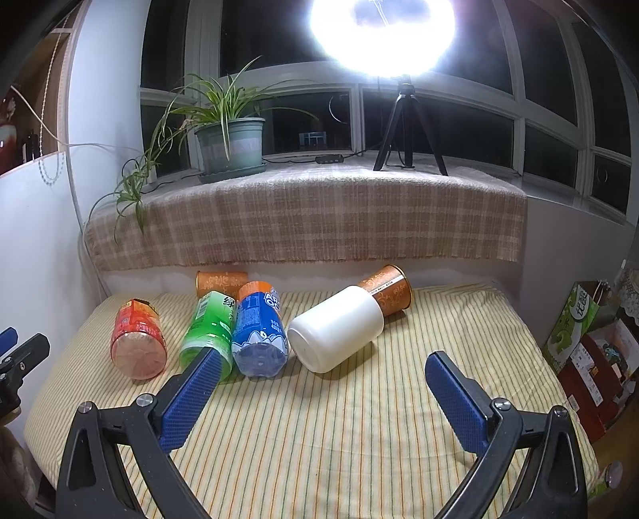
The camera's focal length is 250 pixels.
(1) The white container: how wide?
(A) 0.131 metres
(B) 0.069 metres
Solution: (B)
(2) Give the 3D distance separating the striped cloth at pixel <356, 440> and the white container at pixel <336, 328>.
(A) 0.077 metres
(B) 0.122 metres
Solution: (B)
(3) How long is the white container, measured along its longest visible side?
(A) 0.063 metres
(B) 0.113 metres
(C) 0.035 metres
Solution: (B)
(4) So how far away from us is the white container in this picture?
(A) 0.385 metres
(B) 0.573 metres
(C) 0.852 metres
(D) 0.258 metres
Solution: (D)
